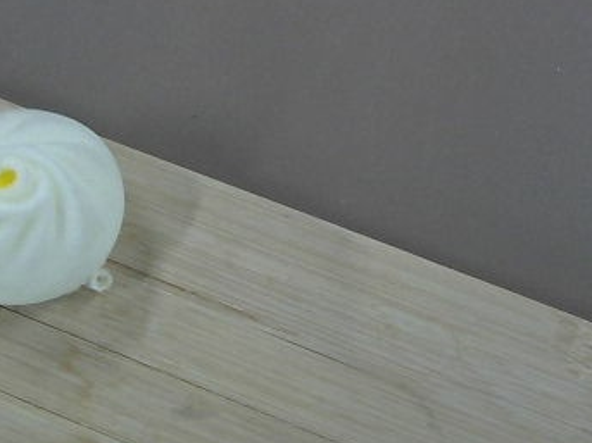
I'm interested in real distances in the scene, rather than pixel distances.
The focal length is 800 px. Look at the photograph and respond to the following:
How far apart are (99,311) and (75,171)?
0.05 m

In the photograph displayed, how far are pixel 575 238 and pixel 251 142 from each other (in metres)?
0.12

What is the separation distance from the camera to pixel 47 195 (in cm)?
22.7

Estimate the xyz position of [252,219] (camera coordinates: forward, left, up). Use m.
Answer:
(0.267, 0.014, 0.001)

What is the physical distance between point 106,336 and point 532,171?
0.520 ft

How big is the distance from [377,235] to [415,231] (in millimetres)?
14

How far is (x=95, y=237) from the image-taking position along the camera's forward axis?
0.24 metres

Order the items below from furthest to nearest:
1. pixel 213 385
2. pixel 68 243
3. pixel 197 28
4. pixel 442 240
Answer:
1. pixel 197 28
2. pixel 442 240
3. pixel 213 385
4. pixel 68 243

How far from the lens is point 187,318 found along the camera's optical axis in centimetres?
25.7

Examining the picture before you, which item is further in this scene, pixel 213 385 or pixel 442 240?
pixel 442 240

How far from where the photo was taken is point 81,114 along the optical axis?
0.29 meters

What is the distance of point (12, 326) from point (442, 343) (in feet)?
0.44

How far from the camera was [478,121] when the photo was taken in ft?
0.97

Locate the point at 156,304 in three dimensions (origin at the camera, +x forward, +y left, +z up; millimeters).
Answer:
(258, 44, -26)

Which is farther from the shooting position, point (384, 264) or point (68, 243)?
point (384, 264)

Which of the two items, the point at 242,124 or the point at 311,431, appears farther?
the point at 242,124

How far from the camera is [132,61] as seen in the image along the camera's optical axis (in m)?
0.30

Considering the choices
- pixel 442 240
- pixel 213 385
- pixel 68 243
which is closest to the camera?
pixel 68 243

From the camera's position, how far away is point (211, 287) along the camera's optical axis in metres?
0.26

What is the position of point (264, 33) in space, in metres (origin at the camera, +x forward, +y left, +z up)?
(0.302, 0.012, 0.072)

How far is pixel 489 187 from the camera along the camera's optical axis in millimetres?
288

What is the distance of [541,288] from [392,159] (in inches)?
2.71

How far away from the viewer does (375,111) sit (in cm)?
29.4
